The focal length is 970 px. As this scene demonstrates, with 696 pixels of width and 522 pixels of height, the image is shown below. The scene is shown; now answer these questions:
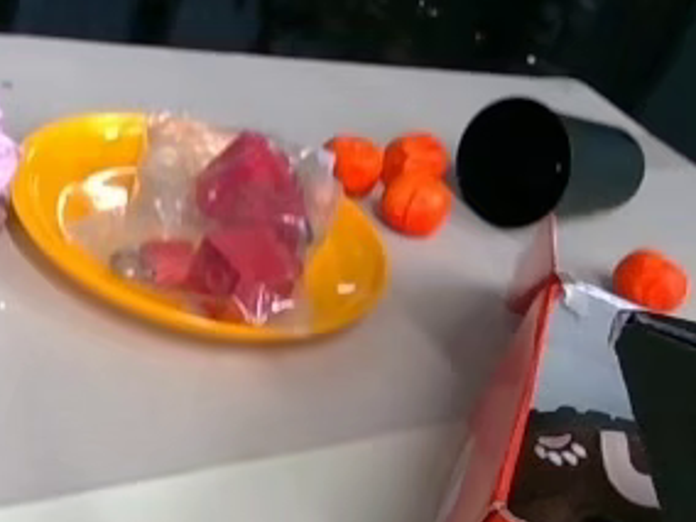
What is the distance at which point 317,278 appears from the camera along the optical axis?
476mm

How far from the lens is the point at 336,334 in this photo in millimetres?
457

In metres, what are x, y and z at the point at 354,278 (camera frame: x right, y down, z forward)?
(0.001, 0.009, 0.484)

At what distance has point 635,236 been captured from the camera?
0.697 m

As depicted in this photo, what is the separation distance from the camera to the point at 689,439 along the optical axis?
0.094 metres

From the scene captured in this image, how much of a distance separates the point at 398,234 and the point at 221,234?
159 mm

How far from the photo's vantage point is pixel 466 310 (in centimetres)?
52.2

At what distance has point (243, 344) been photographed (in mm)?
426

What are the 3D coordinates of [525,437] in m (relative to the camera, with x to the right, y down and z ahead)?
(0.061, 0.062, 0.347)

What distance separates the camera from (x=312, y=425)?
1.305ft

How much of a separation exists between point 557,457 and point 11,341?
212 mm

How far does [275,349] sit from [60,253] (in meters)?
0.105

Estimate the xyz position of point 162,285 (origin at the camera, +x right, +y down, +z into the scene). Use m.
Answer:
(-0.084, 0.011, 0.428)

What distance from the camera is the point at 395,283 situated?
52.0cm

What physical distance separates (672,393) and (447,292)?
43.1cm

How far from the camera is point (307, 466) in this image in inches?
14.60
